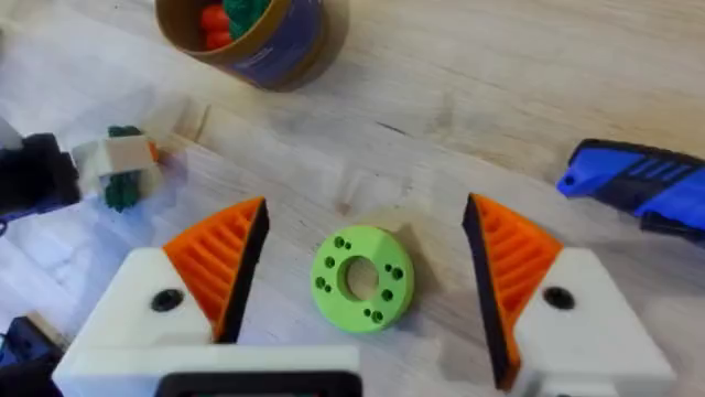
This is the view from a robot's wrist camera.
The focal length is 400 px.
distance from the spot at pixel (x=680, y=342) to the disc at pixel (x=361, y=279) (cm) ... 22.8
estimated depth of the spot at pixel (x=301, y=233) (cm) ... 38.5
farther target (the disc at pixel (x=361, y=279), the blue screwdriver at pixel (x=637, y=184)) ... disc
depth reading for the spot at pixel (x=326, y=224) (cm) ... 37.7
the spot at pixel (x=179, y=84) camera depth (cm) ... 48.2
